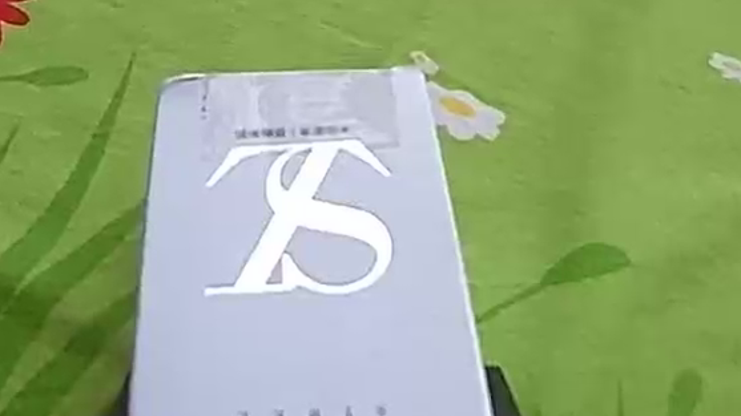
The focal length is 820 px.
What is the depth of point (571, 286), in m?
0.144
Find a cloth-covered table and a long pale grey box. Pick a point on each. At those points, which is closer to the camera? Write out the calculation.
Cloth-covered table: at (707, 214), depth ≈ 15.5 cm
Long pale grey box: at (314, 334), depth ≈ 9.6 cm
Comparison: 9.6 < 15.5
Closer to the camera: long pale grey box
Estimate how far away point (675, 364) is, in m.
0.133
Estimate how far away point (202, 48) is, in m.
0.186
